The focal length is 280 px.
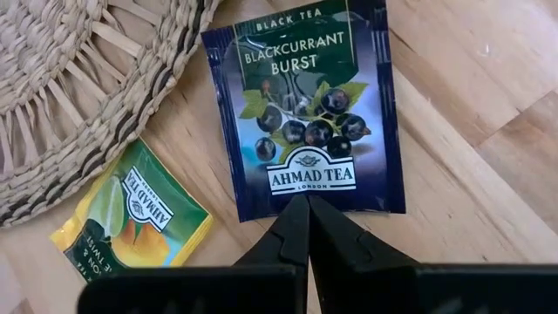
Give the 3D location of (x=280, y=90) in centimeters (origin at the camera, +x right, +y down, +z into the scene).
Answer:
(-0.1, -2.5, 10.3)

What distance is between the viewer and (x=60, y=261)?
0.495 ft

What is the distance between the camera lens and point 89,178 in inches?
5.46

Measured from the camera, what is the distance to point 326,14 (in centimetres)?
9.5

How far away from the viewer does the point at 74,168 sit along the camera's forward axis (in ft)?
0.463

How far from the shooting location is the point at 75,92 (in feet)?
0.478

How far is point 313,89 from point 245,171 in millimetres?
41

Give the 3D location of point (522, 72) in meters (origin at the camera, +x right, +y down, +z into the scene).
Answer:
(0.079, -0.028, 0.092)

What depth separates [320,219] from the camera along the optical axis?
0.270 ft

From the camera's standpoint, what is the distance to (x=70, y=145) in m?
0.143

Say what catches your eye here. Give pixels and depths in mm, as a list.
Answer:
- dark navy tea sachet (300,113): 103 mm
- brand lettering (311,177): 105 mm
- yellow-green sachet (135,217): 132 mm

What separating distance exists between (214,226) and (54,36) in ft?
0.424

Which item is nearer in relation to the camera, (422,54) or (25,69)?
(422,54)

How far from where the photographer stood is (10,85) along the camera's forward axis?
0.157 metres

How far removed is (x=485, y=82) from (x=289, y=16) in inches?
2.79

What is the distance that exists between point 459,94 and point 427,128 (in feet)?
0.050

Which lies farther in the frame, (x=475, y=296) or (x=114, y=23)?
(x=114, y=23)
